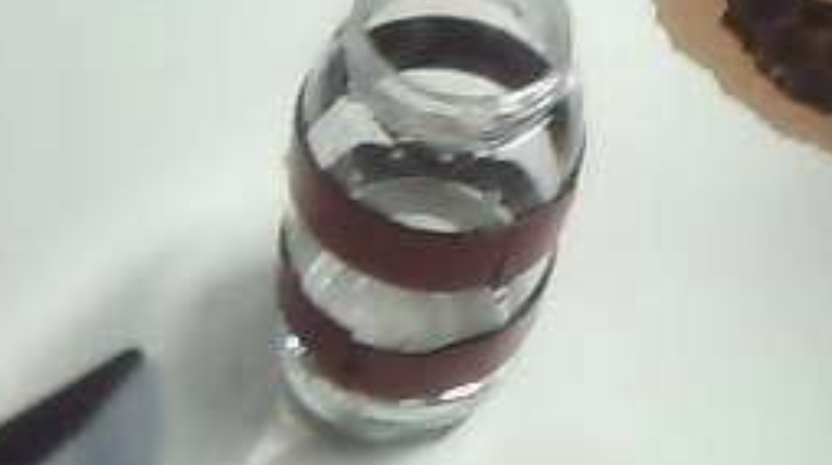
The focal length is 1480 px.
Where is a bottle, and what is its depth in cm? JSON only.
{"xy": [440, 106], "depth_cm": 28.2}
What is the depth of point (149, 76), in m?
0.420
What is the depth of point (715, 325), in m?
0.402
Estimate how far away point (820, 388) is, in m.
0.396
